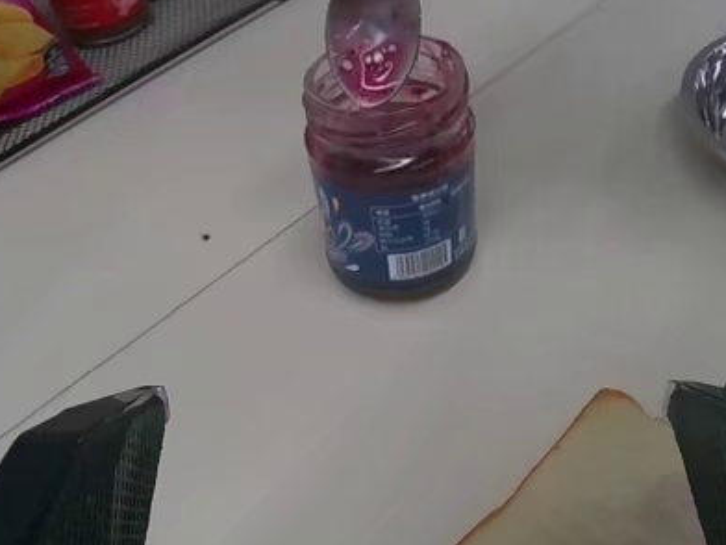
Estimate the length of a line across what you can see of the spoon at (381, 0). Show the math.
True size ≈ 2.6 cm
Opposite edges: (330, 0), (419, 0)
Apparent size = 419 - 330 = 89 px
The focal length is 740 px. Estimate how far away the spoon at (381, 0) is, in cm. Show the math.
Depth = focal length · true size / apparent size = 740 · 2.6 / 89 = 21.6 cm
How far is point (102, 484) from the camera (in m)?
0.077
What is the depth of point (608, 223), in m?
0.292
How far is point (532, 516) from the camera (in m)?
0.200
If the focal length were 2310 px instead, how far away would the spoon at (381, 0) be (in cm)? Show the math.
Depth = focal length · true size / apparent size = 2310 · 2.6 / 89 = 67.5 cm
